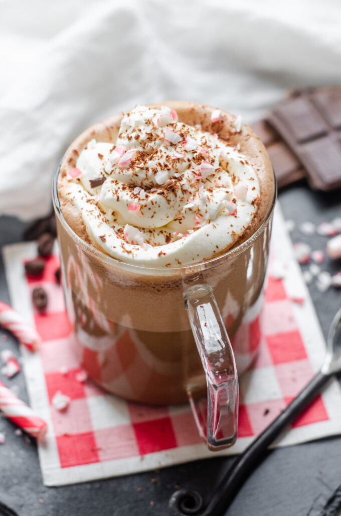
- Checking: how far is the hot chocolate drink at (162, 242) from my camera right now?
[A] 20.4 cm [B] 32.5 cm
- B
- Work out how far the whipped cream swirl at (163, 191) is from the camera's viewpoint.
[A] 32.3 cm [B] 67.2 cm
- A
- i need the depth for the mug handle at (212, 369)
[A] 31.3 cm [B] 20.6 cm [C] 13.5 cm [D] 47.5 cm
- A
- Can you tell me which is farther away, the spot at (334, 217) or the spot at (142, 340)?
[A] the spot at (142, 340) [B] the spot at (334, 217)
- B
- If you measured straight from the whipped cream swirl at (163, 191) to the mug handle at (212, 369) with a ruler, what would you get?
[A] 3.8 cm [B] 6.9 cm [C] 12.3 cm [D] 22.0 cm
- B
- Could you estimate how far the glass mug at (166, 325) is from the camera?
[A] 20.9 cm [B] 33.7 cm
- B
